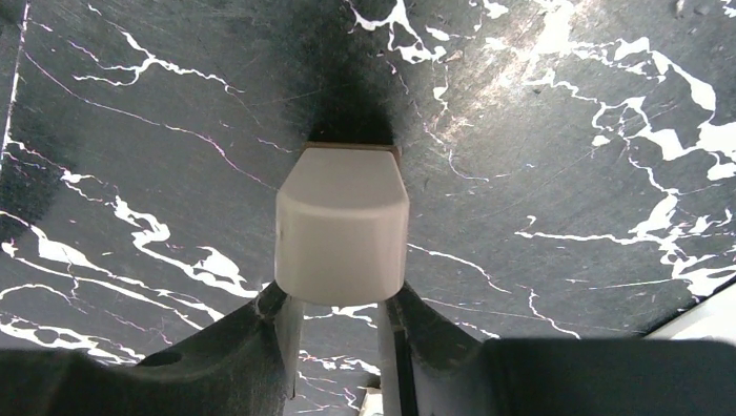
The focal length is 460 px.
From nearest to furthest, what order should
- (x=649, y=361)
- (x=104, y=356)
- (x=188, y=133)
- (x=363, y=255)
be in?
1. (x=649, y=361)
2. (x=363, y=255)
3. (x=188, y=133)
4. (x=104, y=356)

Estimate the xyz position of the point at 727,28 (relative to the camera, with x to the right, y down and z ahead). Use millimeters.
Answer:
(87, -43, 112)

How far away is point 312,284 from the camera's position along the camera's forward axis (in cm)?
10.2

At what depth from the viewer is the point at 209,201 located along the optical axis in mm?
155

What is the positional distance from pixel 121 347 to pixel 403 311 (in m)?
0.193

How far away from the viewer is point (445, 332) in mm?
87

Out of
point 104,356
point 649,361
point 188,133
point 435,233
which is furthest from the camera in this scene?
point 104,356

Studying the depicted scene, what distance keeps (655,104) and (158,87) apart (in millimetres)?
137

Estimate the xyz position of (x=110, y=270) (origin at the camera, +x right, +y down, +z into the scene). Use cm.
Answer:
(-10.5, 2.6, 18.3)

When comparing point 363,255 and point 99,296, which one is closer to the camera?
point 363,255

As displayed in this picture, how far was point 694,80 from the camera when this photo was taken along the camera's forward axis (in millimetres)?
121

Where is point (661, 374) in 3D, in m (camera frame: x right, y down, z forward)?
(0.021, 0.012, 0.033)

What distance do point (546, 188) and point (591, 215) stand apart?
0.023 metres

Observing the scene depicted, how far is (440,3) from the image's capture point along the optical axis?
4.27 inches

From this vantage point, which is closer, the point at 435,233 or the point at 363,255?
the point at 363,255

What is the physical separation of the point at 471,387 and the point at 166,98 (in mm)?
118

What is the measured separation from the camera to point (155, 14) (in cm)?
11.1

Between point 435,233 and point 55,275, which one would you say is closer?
point 435,233

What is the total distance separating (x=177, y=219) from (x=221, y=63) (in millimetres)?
66

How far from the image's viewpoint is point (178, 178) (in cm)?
14.8

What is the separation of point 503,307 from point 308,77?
13.1cm

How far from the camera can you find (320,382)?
25.3 cm

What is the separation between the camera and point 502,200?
0.153 meters
